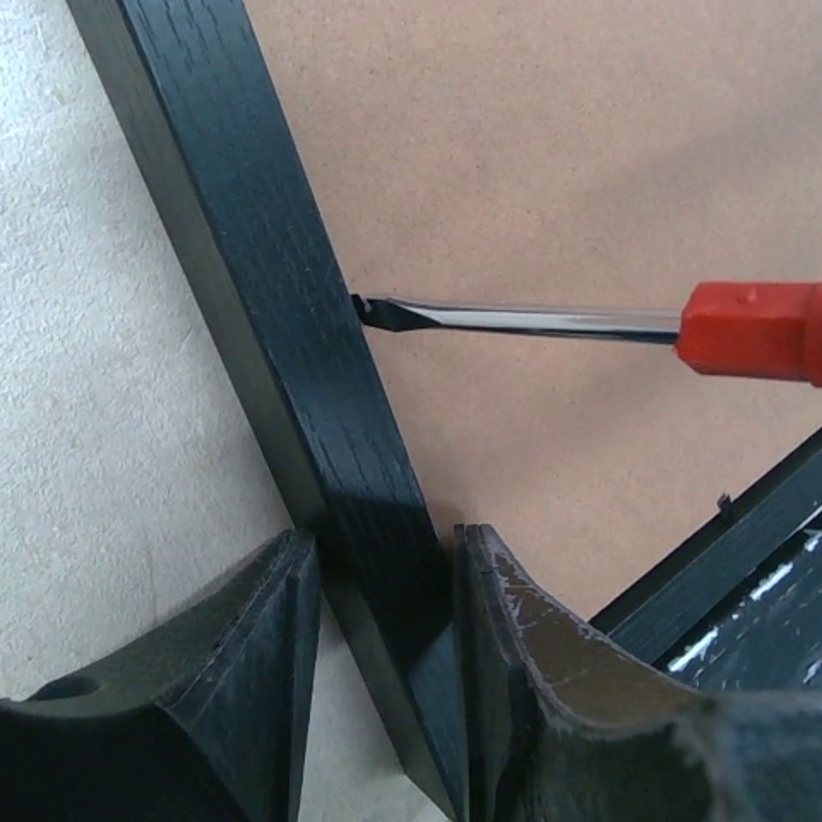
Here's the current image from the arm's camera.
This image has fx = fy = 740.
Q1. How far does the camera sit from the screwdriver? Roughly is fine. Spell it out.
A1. Eight centimetres

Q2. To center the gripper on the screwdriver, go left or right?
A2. Right

